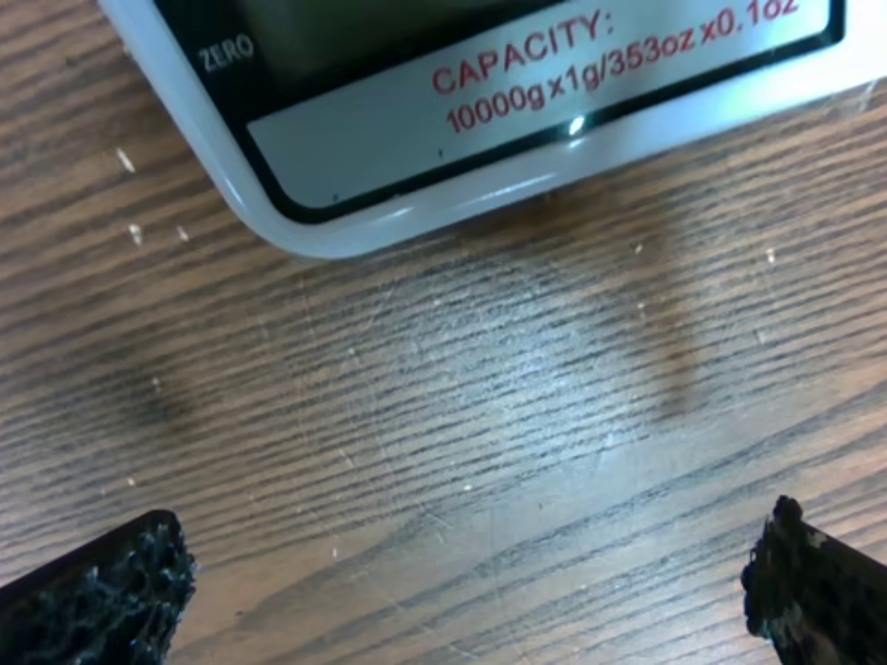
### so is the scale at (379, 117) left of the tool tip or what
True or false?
true

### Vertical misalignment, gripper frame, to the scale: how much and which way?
up by 64 millimetres

